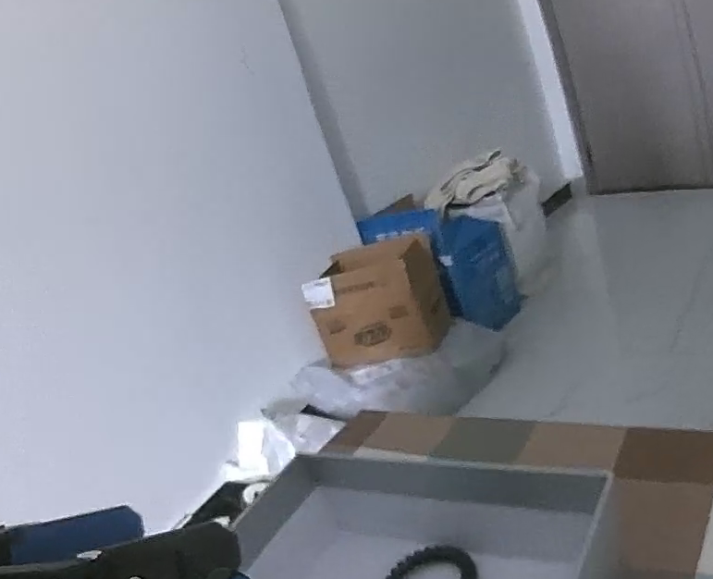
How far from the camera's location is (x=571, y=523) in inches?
8.69

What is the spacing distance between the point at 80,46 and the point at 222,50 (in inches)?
13.28

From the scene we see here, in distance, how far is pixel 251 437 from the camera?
1154 millimetres

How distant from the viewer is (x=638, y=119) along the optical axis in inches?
85.61

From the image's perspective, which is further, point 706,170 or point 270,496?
point 706,170

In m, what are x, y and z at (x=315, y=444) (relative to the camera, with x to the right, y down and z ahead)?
(-0.088, 0.308, 1.128)

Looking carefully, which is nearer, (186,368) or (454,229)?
(186,368)

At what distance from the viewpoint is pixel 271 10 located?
1295mm

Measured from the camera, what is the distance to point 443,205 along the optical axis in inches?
60.17

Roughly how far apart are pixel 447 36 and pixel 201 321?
130.8 cm

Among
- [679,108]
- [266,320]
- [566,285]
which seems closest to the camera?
[266,320]

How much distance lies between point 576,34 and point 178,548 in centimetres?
256.7

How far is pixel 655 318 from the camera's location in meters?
1.238

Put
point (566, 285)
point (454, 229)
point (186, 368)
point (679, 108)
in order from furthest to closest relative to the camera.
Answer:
point (679, 108) → point (566, 285) → point (454, 229) → point (186, 368)

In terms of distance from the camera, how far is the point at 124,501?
3.278ft

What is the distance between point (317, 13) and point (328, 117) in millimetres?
309

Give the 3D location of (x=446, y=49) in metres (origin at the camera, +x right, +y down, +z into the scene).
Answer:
(0.260, -0.838, 1.842)

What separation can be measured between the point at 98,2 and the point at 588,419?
130.6cm

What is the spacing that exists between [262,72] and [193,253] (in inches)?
18.13

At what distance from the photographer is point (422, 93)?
1746 millimetres

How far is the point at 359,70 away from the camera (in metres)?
1.547

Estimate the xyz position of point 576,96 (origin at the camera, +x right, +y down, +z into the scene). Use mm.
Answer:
(918, -900, 2326)

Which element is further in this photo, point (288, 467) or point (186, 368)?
point (186, 368)
